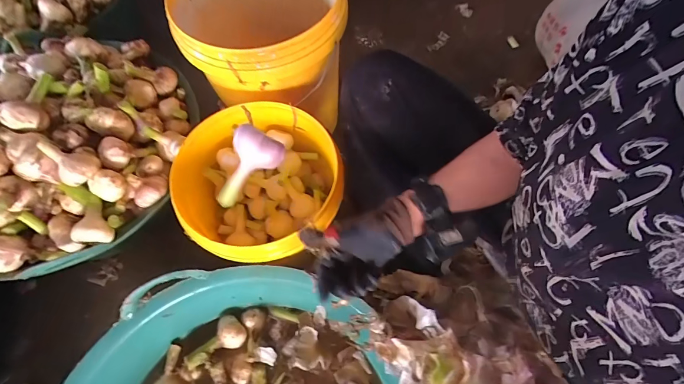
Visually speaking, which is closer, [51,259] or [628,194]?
[628,194]

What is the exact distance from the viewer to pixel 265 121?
610mm

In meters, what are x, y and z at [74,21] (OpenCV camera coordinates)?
(-0.629, -0.401, 0.786)

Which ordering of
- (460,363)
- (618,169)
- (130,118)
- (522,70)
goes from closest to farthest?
(618,169) < (460,363) < (130,118) < (522,70)

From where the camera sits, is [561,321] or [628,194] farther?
[561,321]

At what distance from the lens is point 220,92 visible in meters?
0.660

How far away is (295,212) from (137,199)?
10.59 inches

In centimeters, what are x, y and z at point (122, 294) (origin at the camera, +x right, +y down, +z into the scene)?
(-46.2, 21.6, 70.6)

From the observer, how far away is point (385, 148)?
19.07 inches

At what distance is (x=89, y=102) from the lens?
605 millimetres

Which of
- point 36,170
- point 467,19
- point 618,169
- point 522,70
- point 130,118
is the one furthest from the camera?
point 467,19

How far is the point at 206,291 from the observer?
1.788ft

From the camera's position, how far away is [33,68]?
639mm

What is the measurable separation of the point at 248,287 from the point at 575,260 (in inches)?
18.46

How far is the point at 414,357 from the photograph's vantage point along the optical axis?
18.24 inches

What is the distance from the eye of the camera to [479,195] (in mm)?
417

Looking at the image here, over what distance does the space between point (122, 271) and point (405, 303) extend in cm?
59.9

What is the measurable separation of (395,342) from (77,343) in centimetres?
66.3

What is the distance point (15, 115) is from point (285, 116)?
41.4 cm

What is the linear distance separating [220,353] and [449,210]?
1.513ft

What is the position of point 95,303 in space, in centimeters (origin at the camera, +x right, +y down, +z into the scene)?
(-50.8, 23.0, 69.1)

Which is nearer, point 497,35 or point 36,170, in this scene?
point 36,170

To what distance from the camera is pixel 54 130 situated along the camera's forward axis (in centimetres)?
56.9
